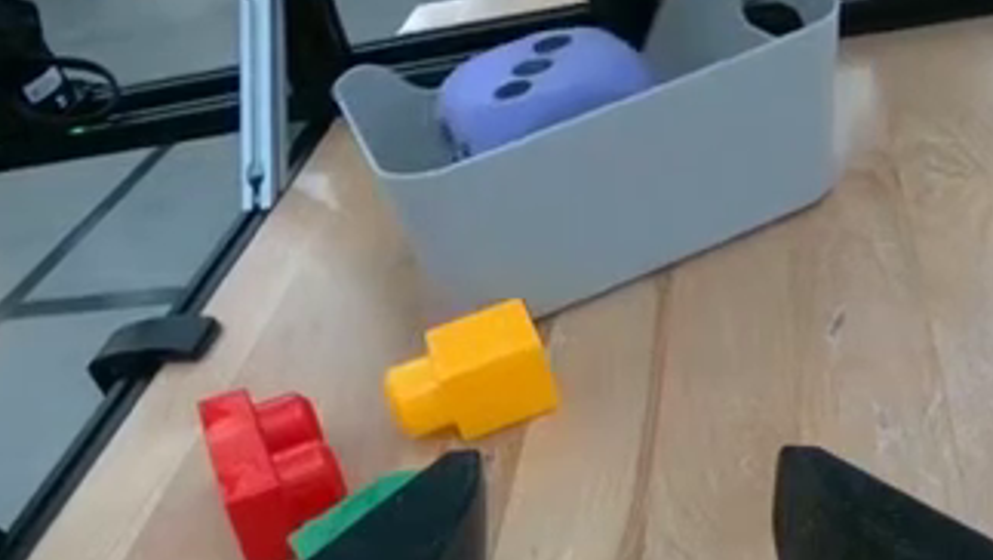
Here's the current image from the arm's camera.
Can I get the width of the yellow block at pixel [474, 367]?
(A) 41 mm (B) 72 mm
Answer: (A)
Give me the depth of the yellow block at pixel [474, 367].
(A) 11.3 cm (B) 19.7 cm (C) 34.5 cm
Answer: (C)
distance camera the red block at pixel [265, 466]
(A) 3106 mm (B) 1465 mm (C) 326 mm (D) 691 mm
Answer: (C)
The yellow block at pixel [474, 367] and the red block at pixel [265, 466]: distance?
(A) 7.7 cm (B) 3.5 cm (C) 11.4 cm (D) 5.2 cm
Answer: (A)
